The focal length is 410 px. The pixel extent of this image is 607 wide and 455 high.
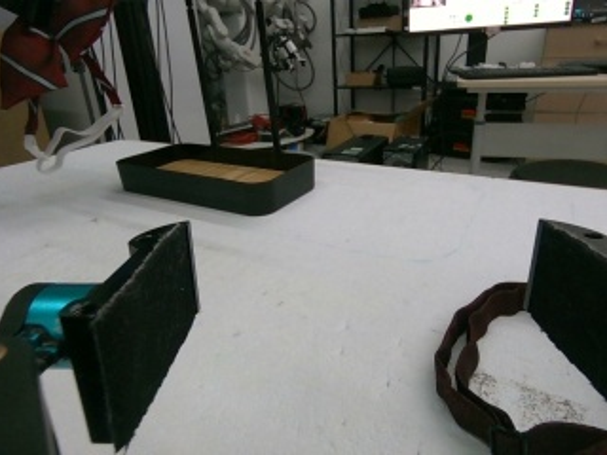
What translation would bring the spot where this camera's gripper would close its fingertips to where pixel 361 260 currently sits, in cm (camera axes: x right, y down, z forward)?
(2.6, 1.6, 16.1)

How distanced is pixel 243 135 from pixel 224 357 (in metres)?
2.892

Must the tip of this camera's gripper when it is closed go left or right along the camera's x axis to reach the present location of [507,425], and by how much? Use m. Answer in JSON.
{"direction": "right", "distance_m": 0.056}

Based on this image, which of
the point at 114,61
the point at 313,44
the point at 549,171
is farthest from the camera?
the point at 313,44

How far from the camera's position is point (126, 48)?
4.474 ft

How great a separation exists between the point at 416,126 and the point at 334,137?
578 millimetres

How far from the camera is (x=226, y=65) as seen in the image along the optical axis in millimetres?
2913

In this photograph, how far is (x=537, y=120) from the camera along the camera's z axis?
225.6cm

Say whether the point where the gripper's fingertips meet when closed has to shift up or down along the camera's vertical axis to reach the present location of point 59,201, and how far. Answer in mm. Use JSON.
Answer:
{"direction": "up", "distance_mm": 32}

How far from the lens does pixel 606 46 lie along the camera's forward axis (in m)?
1.978

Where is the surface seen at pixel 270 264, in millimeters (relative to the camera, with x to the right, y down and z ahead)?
(-22, 25, 276)

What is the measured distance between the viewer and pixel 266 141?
117.25 inches

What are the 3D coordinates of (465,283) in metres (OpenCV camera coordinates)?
(0.096, 0.033, 0.240)

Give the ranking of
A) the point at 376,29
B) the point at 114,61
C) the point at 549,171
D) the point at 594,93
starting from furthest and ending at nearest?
the point at 376,29 > the point at 594,93 > the point at 114,61 > the point at 549,171

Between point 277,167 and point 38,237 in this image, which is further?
point 277,167

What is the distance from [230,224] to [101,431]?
0.283 metres

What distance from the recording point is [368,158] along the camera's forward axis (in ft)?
5.661

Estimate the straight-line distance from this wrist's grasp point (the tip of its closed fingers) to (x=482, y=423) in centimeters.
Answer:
8.6

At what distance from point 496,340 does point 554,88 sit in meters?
1.322

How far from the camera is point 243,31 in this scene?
9.169 ft

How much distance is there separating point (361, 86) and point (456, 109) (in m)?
0.733

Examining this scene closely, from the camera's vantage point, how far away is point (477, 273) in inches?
9.80

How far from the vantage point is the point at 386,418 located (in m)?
0.159

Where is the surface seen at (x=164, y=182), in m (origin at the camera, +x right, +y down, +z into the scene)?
(-0.134, -0.043, 0.402)

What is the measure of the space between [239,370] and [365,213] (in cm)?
19.5

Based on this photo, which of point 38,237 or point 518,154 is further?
point 518,154

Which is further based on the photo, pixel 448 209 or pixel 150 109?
pixel 150 109
